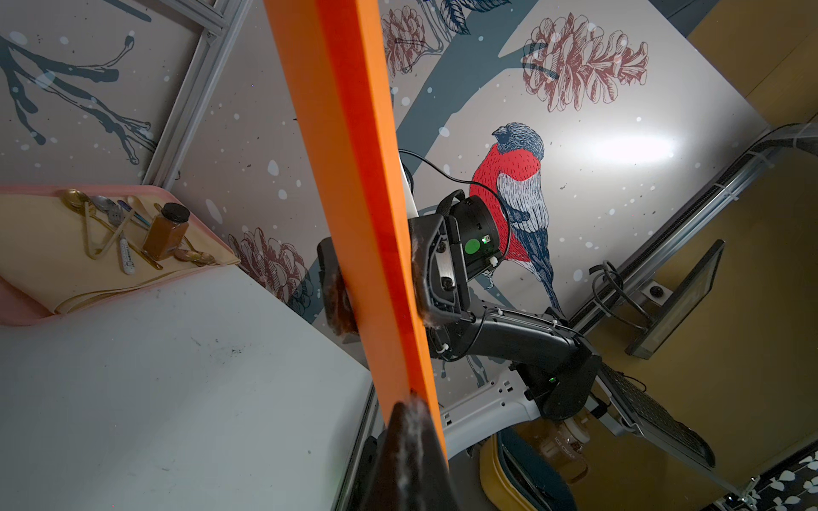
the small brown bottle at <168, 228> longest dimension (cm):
11.6
